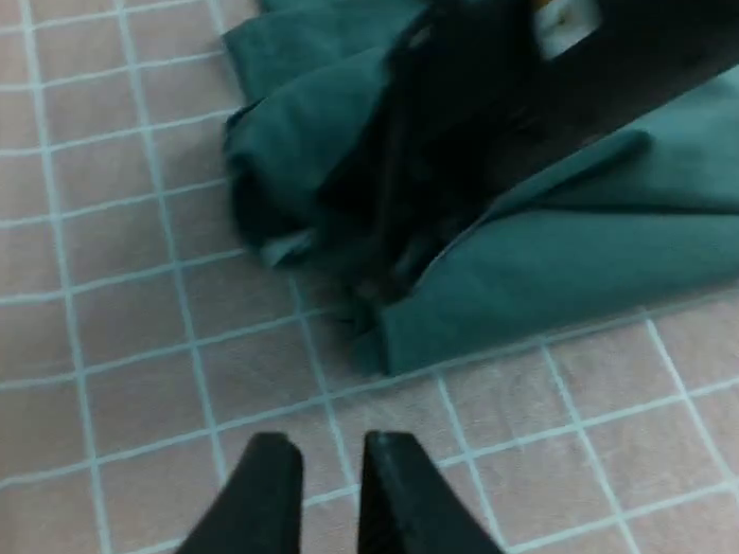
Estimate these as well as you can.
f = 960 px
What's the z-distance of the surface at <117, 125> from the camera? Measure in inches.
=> 18.1 inches.
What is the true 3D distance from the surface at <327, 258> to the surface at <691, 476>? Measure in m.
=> 0.170 metres.
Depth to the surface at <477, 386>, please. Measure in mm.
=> 403 millimetres.
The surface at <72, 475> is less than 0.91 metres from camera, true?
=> Yes.
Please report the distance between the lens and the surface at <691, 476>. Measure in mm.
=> 391 millimetres.
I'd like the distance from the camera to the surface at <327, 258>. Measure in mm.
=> 405 millimetres.
